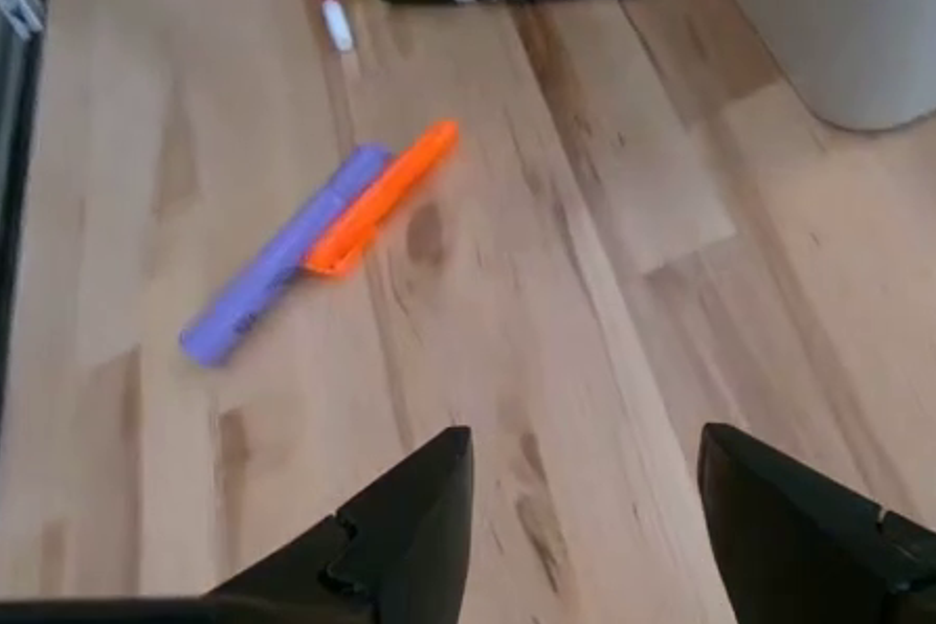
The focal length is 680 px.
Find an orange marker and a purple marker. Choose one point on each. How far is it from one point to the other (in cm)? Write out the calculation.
Orange marker: pixel (380, 195), depth ≈ 28.5 cm
Purple marker: pixel (277, 262), depth ≈ 28.6 cm
Gap across the image ≈ 5.2 cm
Depth gap = 28.6 − 28.5 = 0.1 cm
Total distance = √(gap across the image² + depth gap²) = √(5.2² + 0.1²) = 5.2 cm
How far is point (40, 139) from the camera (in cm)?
43.3
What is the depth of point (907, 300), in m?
0.200
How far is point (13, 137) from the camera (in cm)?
44.7
